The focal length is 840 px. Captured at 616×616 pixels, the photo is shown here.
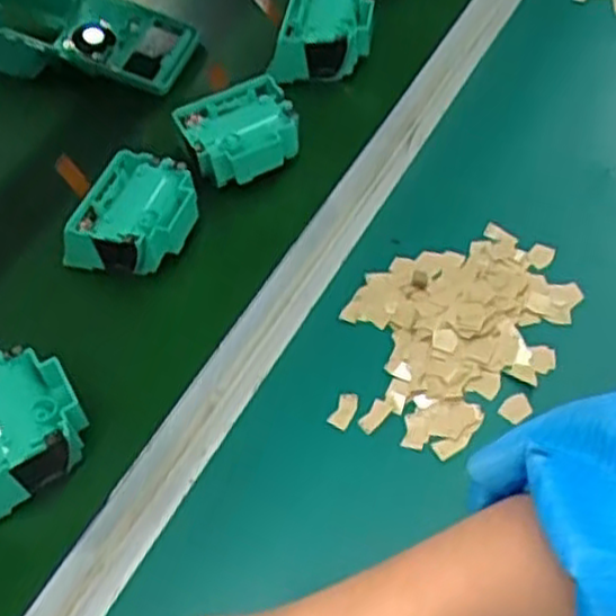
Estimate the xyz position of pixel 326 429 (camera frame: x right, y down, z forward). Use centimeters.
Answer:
(1.0, 6.6, 44.8)

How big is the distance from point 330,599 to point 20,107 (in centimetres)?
54.4

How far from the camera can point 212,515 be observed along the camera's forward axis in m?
0.430

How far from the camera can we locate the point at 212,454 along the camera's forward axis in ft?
1.457

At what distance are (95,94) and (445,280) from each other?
0.358 metres

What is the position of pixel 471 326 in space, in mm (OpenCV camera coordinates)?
(92, 10, 467)

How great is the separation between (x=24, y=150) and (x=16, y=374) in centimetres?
33.4

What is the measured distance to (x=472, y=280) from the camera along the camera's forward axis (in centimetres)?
48.6

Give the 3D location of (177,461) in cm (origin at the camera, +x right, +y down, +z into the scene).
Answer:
(-7.0, 8.2, 44.3)

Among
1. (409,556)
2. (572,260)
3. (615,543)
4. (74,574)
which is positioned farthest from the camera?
(572,260)

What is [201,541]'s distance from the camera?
1.394ft

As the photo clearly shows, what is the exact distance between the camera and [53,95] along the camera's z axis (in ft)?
2.289

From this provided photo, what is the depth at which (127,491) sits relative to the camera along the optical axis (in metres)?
0.439

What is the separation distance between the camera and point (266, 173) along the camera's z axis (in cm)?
55.8

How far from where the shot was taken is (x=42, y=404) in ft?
1.442

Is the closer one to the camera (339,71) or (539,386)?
(539,386)

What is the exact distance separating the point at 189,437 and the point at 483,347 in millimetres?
169

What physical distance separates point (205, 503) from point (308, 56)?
0.331 metres

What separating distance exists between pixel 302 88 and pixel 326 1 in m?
0.066

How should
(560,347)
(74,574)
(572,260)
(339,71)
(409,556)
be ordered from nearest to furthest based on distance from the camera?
1. (409,556)
2. (74,574)
3. (560,347)
4. (339,71)
5. (572,260)

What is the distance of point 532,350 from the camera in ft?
1.508
